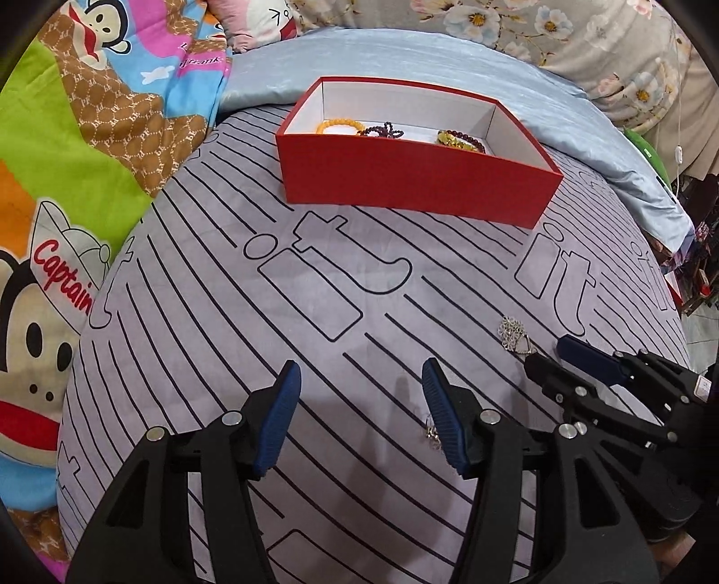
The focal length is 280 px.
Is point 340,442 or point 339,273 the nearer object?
point 340,442

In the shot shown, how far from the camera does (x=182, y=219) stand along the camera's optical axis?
207mm

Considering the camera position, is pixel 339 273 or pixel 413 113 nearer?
pixel 339 273

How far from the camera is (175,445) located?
62 millimetres

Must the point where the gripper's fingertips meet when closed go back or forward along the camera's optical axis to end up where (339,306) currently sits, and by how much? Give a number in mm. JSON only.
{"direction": "forward", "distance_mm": 41}

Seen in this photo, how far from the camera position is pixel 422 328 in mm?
167

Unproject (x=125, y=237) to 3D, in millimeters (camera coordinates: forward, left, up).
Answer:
(202, 238, 55)

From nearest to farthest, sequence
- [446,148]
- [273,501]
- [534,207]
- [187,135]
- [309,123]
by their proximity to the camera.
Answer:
1. [273,501]
2. [446,148]
3. [534,207]
4. [309,123]
5. [187,135]

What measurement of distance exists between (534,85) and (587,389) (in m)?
0.907

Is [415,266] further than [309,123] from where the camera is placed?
No

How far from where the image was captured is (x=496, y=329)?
168mm

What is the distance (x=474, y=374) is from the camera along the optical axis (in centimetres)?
15.2

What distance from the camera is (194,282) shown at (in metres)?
0.175

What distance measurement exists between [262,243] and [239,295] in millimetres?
45

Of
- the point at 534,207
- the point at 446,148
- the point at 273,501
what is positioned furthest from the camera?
the point at 534,207

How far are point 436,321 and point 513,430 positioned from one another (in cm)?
10.6

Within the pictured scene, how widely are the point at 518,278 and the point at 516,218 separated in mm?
62

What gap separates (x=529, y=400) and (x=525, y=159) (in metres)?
0.225

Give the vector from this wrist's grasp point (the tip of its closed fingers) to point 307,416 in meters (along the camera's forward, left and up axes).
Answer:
(0.007, 0.028, -0.033)

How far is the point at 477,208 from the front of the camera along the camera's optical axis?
20.7 cm

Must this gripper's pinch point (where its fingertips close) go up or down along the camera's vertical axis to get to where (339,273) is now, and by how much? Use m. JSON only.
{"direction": "up", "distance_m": 0.047}

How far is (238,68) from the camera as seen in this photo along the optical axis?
39.7cm

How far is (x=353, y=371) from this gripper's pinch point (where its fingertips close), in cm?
2.4

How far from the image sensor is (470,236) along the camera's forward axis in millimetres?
207

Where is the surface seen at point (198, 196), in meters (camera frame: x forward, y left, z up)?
(0.222, 0.154, 0.092)

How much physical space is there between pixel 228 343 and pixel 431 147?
18.3cm

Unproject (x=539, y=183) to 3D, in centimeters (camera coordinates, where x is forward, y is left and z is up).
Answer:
(17.4, -14.3, 8.6)
